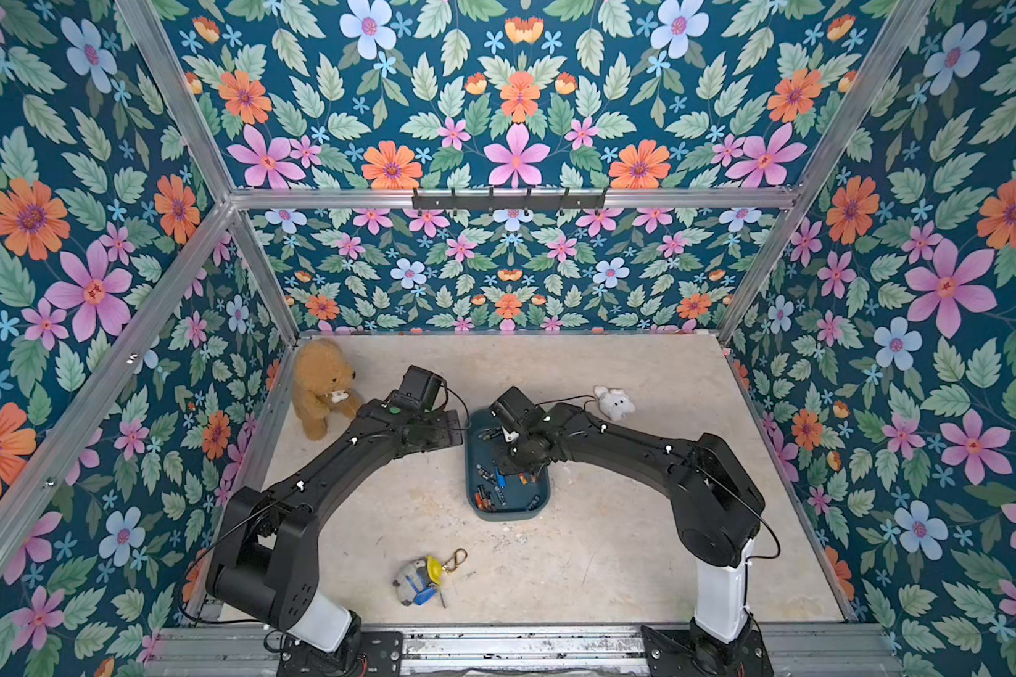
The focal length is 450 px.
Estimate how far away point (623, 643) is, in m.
0.77
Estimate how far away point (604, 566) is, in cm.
85.1
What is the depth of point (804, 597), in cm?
81.3
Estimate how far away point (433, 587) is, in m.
0.80
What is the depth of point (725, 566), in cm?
51.0
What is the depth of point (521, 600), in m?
0.81
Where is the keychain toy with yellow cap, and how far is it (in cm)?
(417, 581), 79.1 cm
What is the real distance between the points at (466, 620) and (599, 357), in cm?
71.0
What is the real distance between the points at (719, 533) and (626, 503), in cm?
44.3
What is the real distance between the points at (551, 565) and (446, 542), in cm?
20.4
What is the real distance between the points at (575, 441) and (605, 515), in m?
0.36
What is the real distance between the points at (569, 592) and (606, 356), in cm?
60.5
